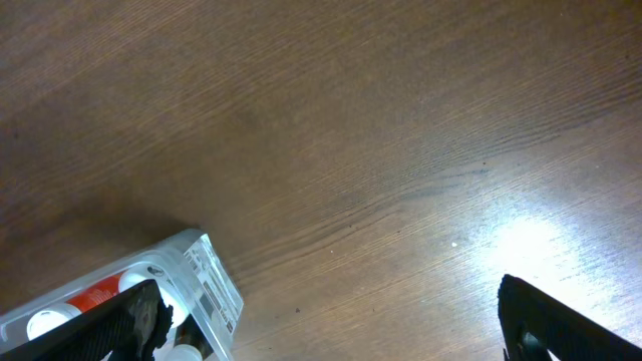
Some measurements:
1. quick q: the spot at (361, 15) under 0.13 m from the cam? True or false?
False
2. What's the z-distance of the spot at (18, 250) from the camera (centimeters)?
~36.4 cm
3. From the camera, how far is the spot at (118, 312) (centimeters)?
~7.4 cm
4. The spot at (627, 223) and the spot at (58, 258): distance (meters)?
~0.623 m
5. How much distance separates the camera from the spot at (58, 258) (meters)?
~0.365 m
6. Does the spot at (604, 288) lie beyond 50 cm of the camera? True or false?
False
